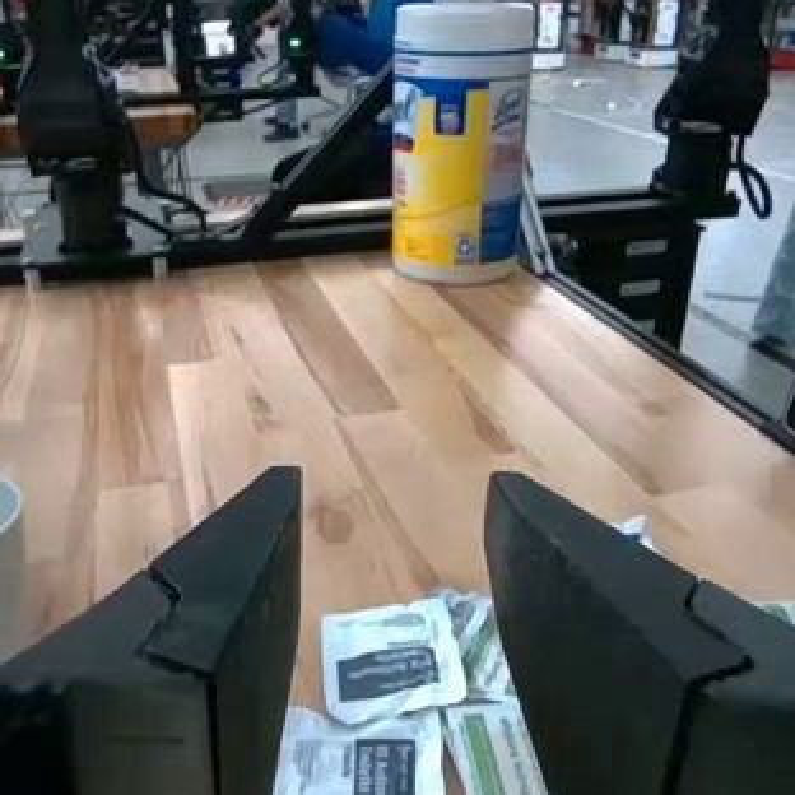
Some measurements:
Prompt: Before I do anything, I need to know how wide the white wipe packet at column 391, row 658 is. Round it. Don't use digits.
Response: five centimetres

